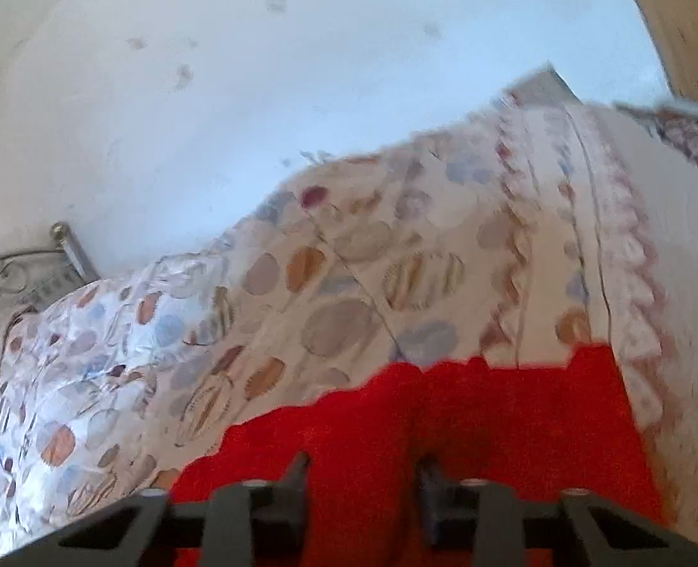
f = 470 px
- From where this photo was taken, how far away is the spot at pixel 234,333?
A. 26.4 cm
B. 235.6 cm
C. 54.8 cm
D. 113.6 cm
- C
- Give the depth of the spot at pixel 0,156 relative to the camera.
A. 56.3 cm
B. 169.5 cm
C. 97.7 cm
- B
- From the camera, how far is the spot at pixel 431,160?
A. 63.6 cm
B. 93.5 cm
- A
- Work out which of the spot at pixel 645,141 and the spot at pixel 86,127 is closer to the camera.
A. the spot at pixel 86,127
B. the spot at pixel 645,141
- B
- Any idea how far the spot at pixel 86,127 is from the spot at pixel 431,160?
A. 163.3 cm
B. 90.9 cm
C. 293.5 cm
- A
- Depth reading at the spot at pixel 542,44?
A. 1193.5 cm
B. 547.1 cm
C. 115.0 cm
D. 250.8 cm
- C
